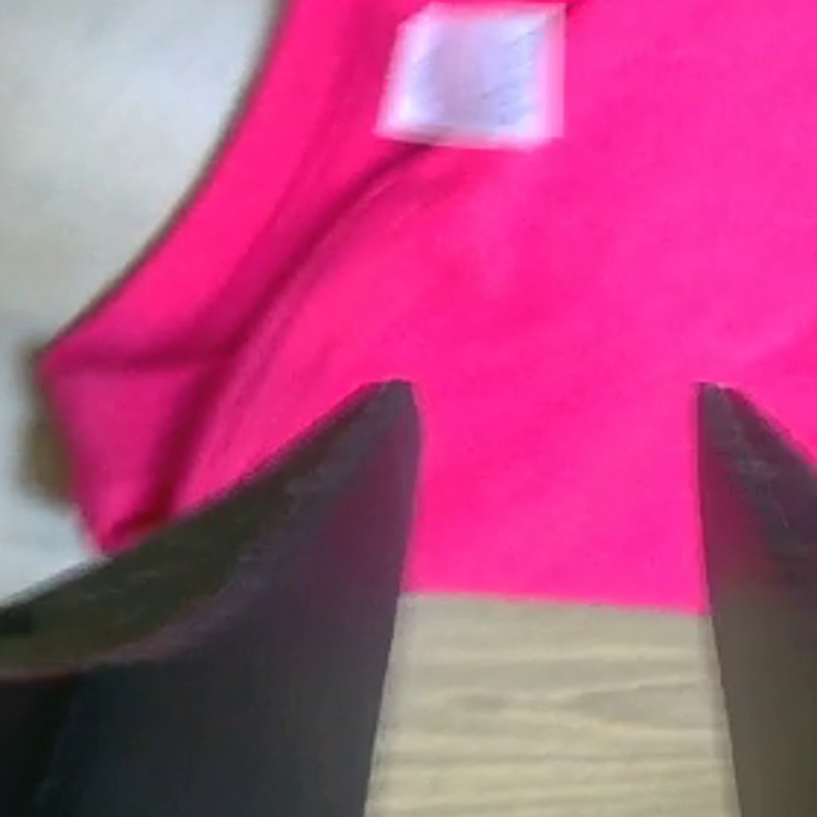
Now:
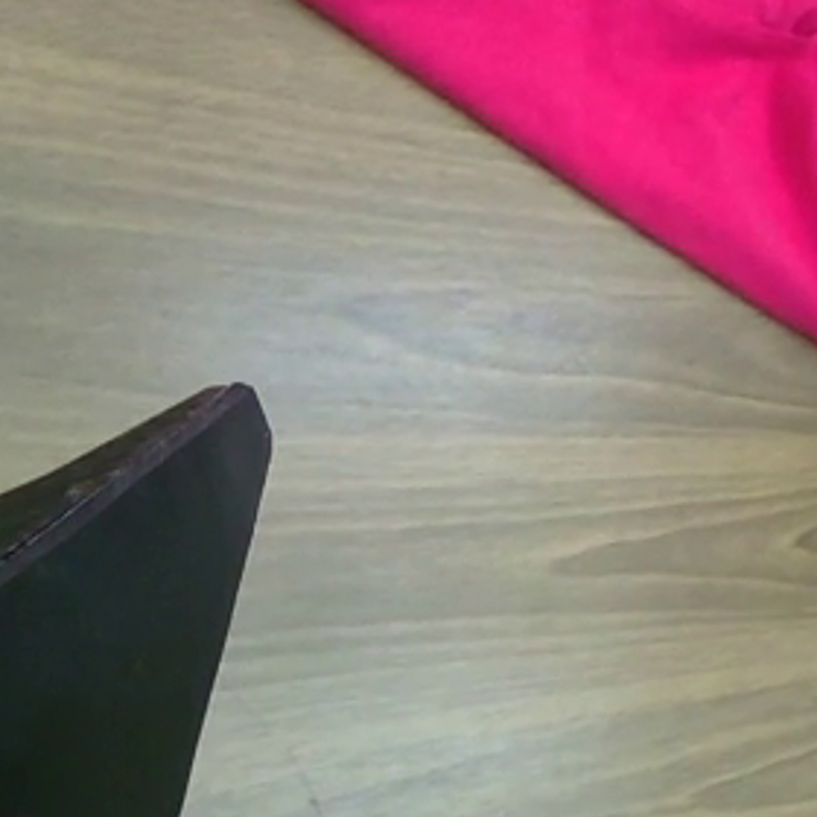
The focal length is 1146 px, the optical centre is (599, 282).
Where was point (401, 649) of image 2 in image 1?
hidden
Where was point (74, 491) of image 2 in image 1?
on the gripper
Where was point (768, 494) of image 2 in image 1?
hidden
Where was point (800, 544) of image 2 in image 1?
hidden
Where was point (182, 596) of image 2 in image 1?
on the gripper
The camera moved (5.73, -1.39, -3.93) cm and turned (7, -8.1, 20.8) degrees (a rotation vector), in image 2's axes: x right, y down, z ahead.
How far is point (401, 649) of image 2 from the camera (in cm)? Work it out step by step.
Match in image 1: hidden, so can't triangulate
Depth ~ 28.8 cm
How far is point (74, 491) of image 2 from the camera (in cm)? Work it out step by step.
Match in image 1: it moves with the camera, so can't triangulate
Depth ~ 10.5 cm
